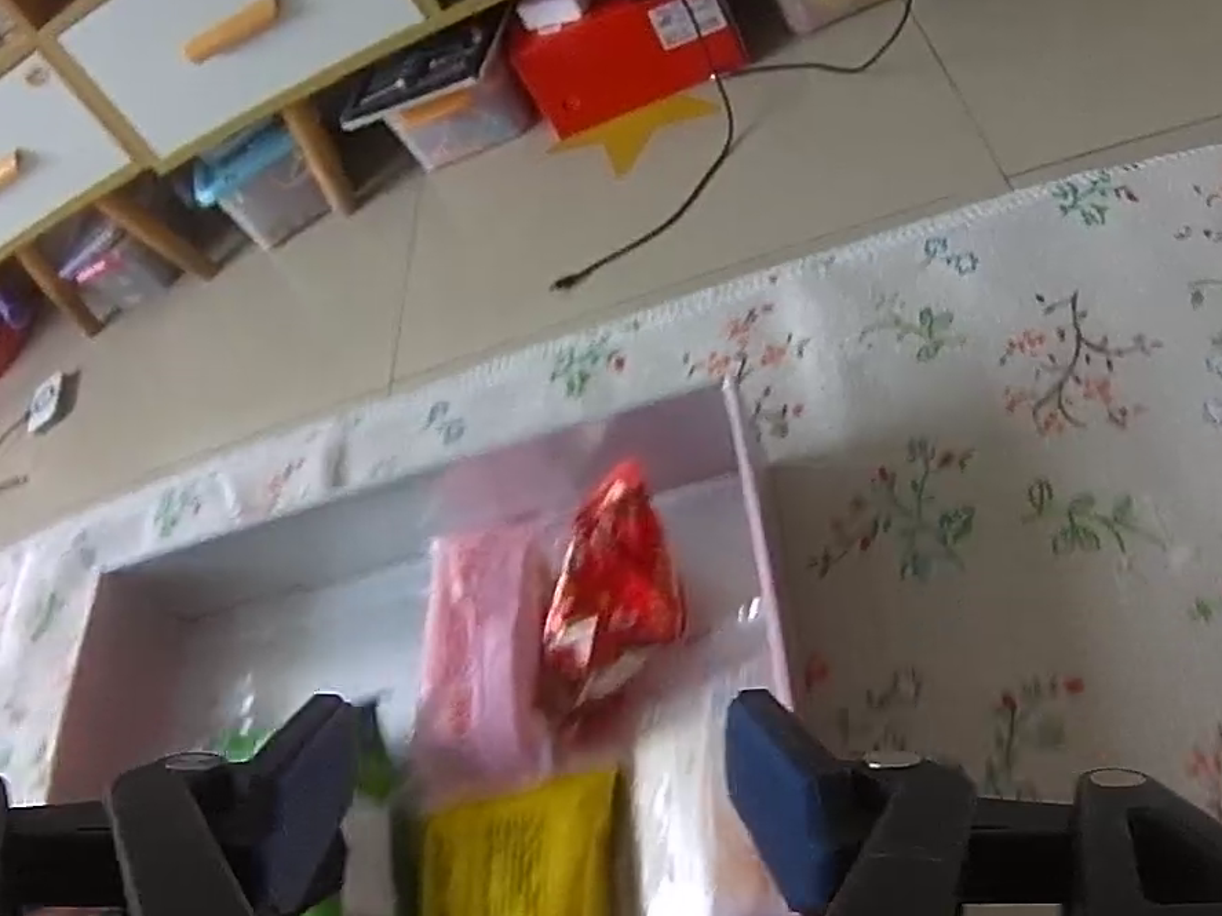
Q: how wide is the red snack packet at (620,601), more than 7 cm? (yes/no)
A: no
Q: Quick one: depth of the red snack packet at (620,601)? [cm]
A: 28.0 cm
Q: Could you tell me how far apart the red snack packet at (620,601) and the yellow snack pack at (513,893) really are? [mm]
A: 84 mm
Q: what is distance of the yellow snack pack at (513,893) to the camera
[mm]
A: 250 mm
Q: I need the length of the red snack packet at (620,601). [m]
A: 0.063 m
